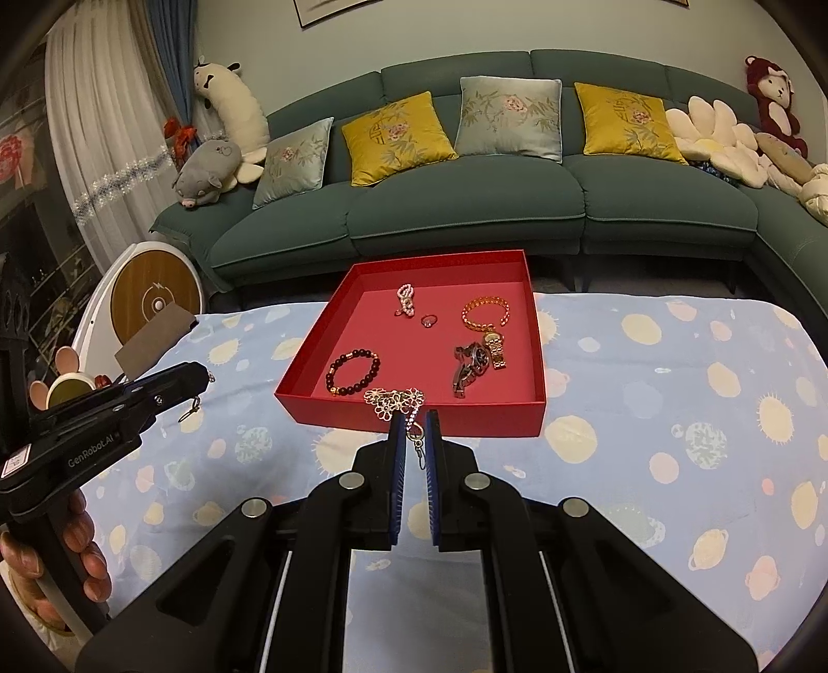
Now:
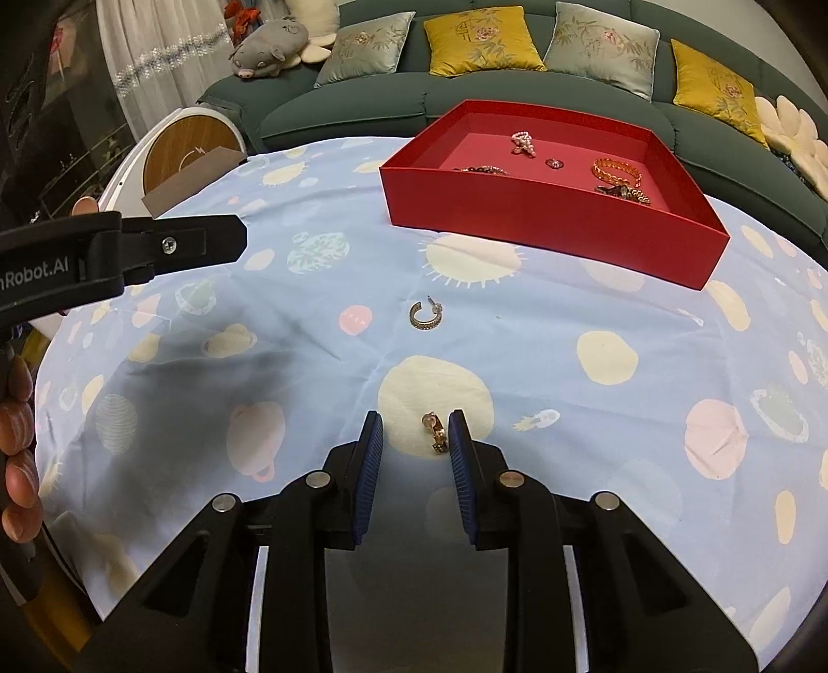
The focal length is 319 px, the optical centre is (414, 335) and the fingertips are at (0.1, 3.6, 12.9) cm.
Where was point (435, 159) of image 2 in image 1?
[319, 361]
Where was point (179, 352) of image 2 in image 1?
[179, 519]
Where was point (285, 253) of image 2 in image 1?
[233, 444]
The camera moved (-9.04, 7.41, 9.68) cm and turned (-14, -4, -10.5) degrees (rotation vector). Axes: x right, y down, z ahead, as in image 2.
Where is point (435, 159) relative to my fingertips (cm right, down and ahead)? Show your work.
Same point in image 1: (319, 361)
Lens distortion: too large to triangulate
Estimated depth ≈ 27.2 cm
Right of the camera ≈ 2.0 cm
Down from the camera ≈ -16.9 cm
Offset = (right, down, depth) − fingertips = (2.0, -16.9, 27.2) − (0.1, 3.6, 12.9) = (1.9, -20.5, 14.3) cm
Is that point where the fingertips would close? no
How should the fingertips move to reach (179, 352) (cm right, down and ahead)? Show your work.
Same point in image 1: (179, 519)
Lens distortion: too large to triangulate
Estimated depth ≈ 18.6 cm
Right of the camera ≈ -17.1 cm
Down from the camera ≈ 1.2 cm
Offset = (right, down, depth) − fingertips = (-17.1, 1.2, 18.6) − (0.1, 3.6, 12.9) = (-17.2, -2.4, 5.7) cm
Is that point where the fingertips would close? no
